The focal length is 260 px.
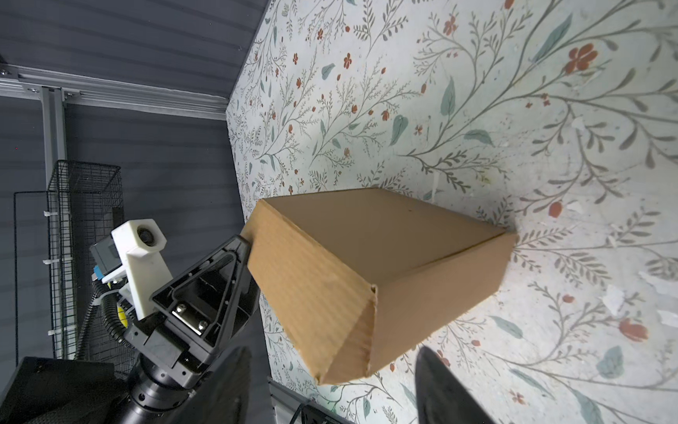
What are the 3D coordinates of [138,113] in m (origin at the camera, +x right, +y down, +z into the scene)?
(-0.527, -0.242, 0.679)

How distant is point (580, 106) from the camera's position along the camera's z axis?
0.178 metres

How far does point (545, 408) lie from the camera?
21.0 cm

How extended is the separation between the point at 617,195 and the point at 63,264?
2.639 feet

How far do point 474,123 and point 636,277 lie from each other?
0.476 ft

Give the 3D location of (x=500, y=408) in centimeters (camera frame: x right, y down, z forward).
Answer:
(14.4, 16.4, 23.6)

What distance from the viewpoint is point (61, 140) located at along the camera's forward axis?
0.558 m

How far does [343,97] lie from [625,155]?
286 millimetres

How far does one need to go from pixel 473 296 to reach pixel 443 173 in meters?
0.113

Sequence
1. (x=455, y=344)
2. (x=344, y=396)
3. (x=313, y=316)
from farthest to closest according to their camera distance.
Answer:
1. (x=344, y=396)
2. (x=455, y=344)
3. (x=313, y=316)

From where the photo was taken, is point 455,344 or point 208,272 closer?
point 208,272

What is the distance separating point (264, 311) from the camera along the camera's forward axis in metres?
0.676

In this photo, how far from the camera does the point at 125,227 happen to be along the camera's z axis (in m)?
0.226

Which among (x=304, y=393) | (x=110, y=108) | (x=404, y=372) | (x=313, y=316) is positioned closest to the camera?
(x=313, y=316)

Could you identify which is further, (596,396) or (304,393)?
(304,393)

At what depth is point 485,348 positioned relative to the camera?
0.795 feet

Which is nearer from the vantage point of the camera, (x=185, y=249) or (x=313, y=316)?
(x=313, y=316)

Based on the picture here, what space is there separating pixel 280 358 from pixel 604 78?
68.3cm

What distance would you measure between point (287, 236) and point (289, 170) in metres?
0.341

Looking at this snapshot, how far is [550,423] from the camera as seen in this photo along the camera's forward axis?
207mm

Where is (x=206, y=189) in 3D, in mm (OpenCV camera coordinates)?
(-373, -58, 729)

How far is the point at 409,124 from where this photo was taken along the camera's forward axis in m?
0.284

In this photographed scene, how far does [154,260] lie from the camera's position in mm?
239
